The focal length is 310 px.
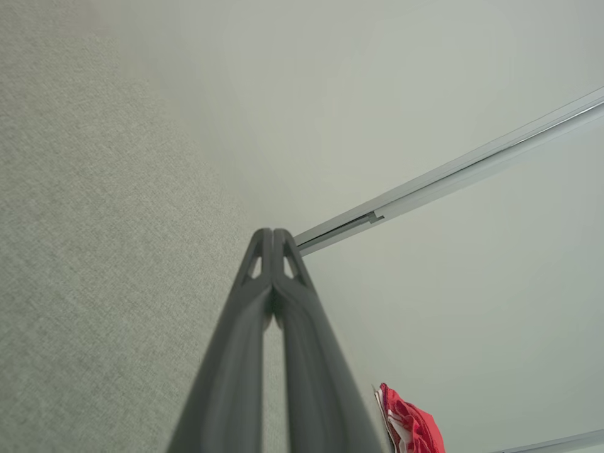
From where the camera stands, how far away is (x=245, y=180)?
2.418 ft

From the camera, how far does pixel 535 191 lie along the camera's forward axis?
27.63 inches

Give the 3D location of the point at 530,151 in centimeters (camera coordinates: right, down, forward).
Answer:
(48.0, -15.9, 66.2)

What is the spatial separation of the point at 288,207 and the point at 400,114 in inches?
12.77

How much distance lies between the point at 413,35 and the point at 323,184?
1.123 feet

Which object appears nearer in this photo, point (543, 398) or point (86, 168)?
point (86, 168)

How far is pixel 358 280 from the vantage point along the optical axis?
0.85 m

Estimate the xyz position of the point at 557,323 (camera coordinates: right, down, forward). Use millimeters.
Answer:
(693, 264, 868)

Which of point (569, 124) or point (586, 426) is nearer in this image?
point (569, 124)

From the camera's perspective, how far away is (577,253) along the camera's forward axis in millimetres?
763

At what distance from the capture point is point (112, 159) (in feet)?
0.78

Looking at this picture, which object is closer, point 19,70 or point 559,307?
point 19,70

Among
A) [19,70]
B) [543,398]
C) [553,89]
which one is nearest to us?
[19,70]

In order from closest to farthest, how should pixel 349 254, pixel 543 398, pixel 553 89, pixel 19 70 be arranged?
pixel 19 70
pixel 553 89
pixel 349 254
pixel 543 398

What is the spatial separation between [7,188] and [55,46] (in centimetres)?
16.6

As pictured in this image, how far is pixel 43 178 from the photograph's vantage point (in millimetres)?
177

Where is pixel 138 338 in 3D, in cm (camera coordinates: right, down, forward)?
(-10.3, 7.1, 18.9)

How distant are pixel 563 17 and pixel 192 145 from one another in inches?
27.19

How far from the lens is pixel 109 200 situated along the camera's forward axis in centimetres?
21.5

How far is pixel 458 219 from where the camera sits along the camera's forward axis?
74.8cm

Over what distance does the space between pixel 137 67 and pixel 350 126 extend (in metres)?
0.44

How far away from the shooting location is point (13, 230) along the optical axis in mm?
151

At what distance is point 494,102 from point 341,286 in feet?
1.82
